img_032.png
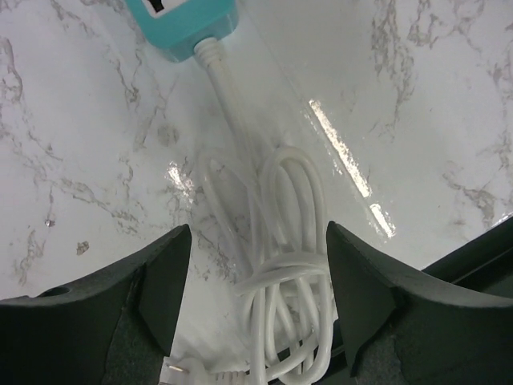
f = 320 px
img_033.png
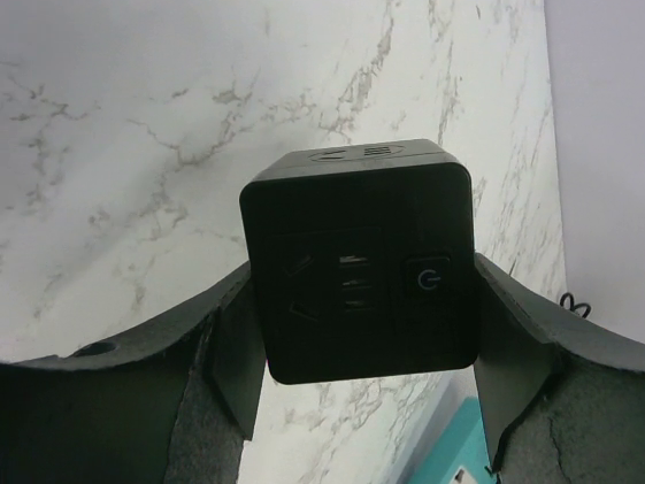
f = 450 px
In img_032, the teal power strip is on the left.
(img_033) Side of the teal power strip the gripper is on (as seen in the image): left
